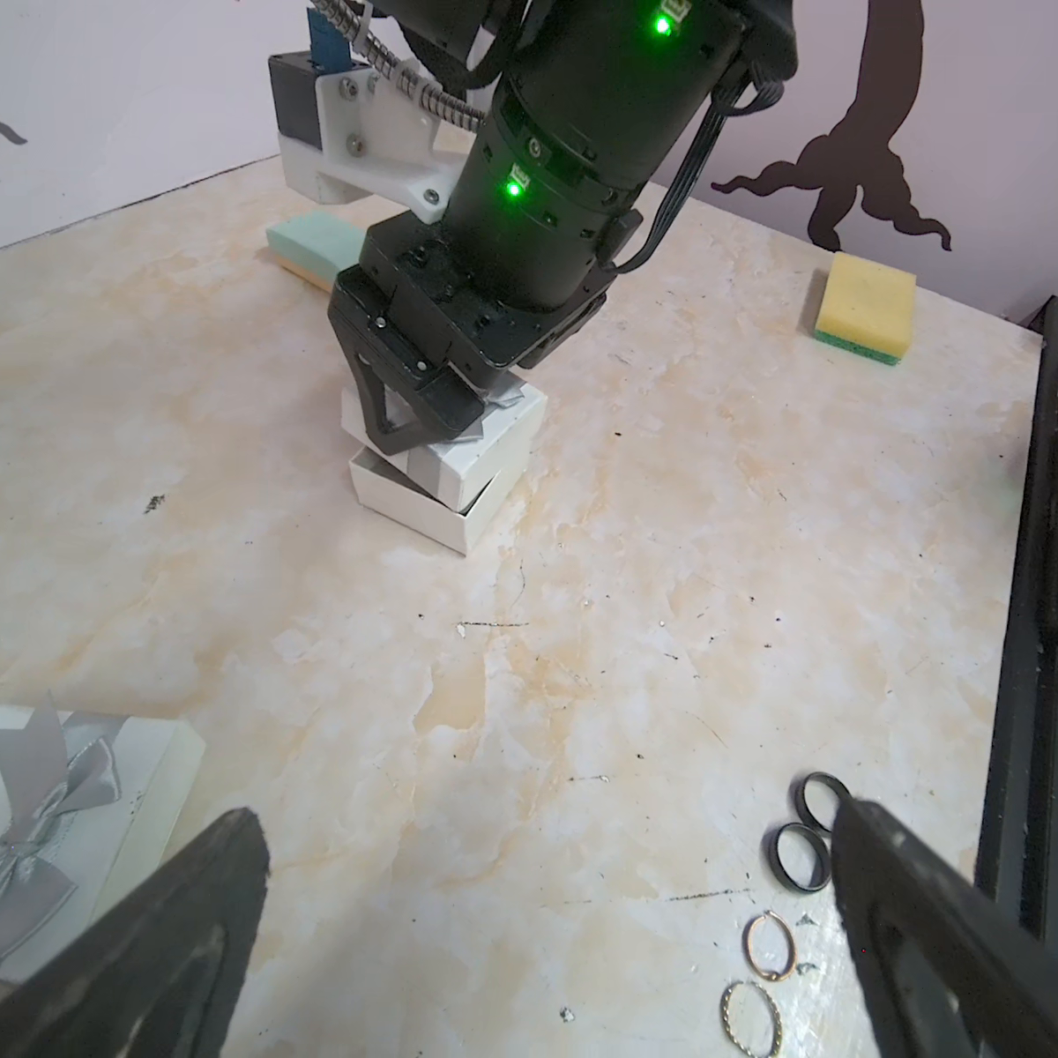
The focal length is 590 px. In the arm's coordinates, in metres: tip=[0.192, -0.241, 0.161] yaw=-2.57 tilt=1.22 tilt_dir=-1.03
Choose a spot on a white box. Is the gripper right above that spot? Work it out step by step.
White box: pixel (450, 468)
Where the gripper would land: (510, 977)
Error right in the image ≈ -0.036 m
Error up in the image ≈ 0.171 m
Image right, in the arm's axes = (cos(yaw), sin(yaw)) = (cos(-2.57), sin(-2.57)) = (-0.841, -0.541)
Image up, in the arm's axes = (-sin(yaw), cos(yaw)) = (0.541, -0.841)
Move = error right × image right + error up × image up = -0.036 × (-0.841, -0.541) + 0.171 × (0.541, -0.841) = (0.123, -0.124) m
Target = tip + move = (0.192, -0.241) + (0.123, -0.124) = (0.315, -0.365) m
Distance to move = √(0.123² + (-0.124)²) = 0.175 m
Lined up (within 0.02 m)? 0.175 ≥ 0.02, so no
